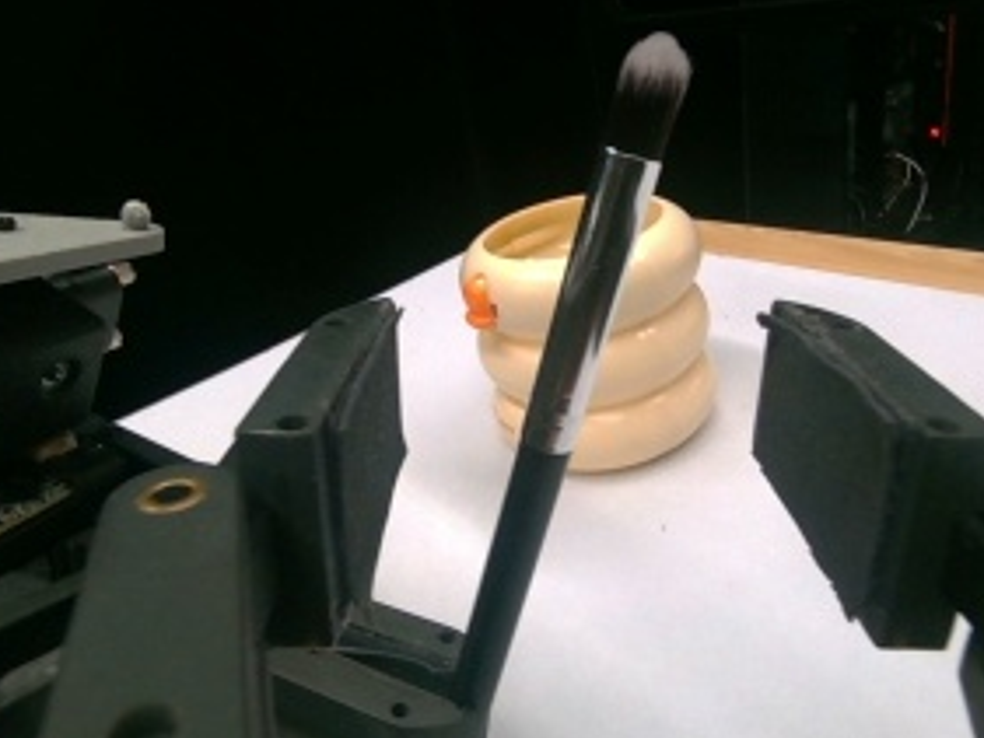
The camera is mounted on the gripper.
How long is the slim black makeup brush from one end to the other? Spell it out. Ten centimetres
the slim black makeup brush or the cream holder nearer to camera The slim black makeup brush
